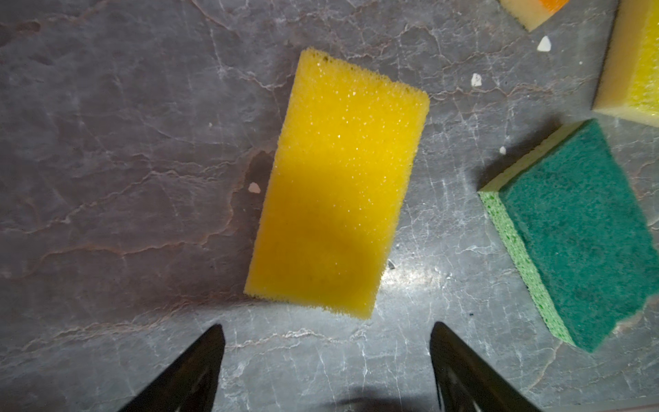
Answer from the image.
Starting at the dark green sponge seen at (561,206) in the picture, which horizontal direction leads toward the yellow sponge seen at (355,116), right or left? Answer in JSON.
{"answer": "left"}
Which direction, left or right from the camera's perspective, does the yellow sponge seen at (355,116) travel if someone pushes it directly toward the dark green sponge seen at (561,206)? Answer in JSON.
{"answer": "right"}
